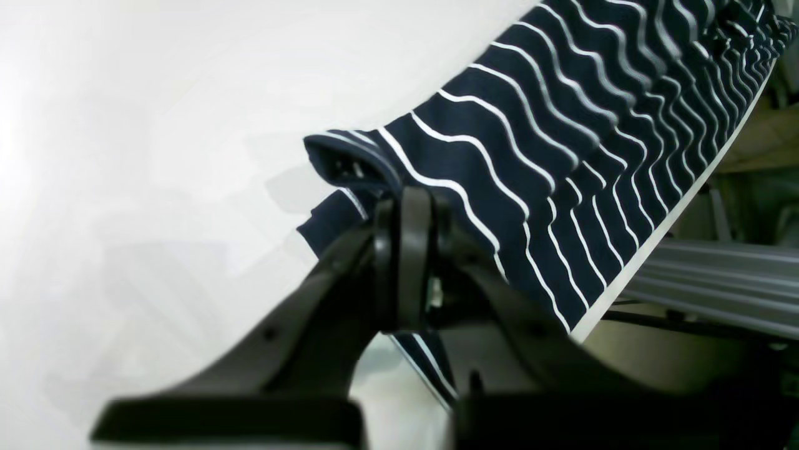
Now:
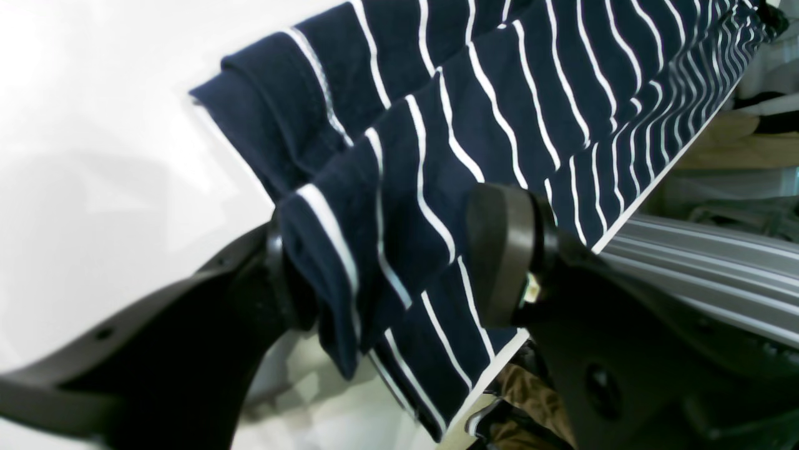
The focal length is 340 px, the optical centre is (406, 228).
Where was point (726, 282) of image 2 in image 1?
[764, 296]
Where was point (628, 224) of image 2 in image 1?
[664, 251]
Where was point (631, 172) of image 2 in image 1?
[641, 210]
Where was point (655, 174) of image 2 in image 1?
[670, 205]
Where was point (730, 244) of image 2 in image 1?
[762, 259]
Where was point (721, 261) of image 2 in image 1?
[755, 277]
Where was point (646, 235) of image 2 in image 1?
[678, 260]
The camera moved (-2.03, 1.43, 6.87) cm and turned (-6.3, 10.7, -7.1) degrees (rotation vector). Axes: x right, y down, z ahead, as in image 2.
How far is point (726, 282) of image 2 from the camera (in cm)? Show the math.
In image 1: (764, 296)
Lens distortion: too large to triangulate
Estimated depth ≈ 26.7 cm
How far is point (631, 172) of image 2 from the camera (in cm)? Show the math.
In image 1: (641, 210)
Lens distortion: small
With the camera's turn undone = (641, 210) rotated by (6.3, -10.7, 7.1) degrees = (561, 199)
Shift in x = 561 - 631 = -70 px
Pixels from centre = 561 - 406 = 155 px
Depth = (focal length · move right - pixels from centre · move ahead) / shift = (340 · (-2.03) - 155 · 6.87) / (-70) = (-690.2 - 1064.85) / (-70) = -1755.05 / (-70) = 25.1 cm
